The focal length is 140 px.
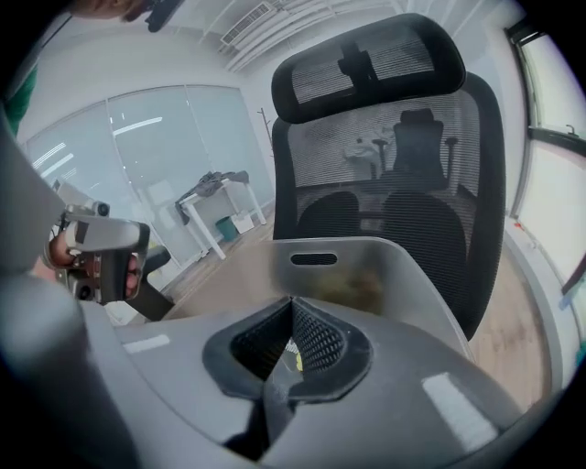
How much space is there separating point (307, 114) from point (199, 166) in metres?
1.946

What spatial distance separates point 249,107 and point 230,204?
188.7cm

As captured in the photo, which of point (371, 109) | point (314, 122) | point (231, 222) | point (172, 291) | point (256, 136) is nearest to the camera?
point (371, 109)

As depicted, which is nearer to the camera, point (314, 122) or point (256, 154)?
point (314, 122)

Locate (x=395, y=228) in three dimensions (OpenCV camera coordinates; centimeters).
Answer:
(16.0, 0.0, 18.8)

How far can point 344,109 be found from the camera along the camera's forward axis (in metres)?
0.213

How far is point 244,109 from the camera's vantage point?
6.431ft

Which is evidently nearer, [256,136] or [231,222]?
[231,222]

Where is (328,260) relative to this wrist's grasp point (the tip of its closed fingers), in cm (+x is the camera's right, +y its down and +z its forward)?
(6.6, 0.1, 11.8)

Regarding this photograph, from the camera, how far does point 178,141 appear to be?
1266 millimetres

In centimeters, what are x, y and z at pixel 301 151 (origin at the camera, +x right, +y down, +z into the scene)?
(1.9, -17.5, 28.8)

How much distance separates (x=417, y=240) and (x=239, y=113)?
2916mm

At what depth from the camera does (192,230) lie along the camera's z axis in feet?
4.988

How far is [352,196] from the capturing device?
231mm

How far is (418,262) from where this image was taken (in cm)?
16.4

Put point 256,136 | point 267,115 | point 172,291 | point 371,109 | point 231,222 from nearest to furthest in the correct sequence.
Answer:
point 371,109 < point 172,291 < point 231,222 < point 267,115 < point 256,136

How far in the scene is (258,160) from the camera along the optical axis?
7.888 ft

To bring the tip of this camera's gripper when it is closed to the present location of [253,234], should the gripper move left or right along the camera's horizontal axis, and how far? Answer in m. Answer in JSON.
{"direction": "left", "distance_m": 0.512}

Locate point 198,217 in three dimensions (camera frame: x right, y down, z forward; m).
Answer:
(-0.905, -0.106, 1.159)

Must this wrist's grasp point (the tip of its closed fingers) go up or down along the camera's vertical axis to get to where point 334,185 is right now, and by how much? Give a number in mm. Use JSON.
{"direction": "up", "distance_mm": 136}

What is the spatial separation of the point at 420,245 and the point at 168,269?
210.8 cm

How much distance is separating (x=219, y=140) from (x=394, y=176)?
236.5 cm

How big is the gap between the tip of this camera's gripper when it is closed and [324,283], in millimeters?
164

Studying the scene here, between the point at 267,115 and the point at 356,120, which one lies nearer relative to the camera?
the point at 356,120

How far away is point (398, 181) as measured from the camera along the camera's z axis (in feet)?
0.591

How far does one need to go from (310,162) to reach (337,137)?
2.93 inches

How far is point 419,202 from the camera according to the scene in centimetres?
16.2
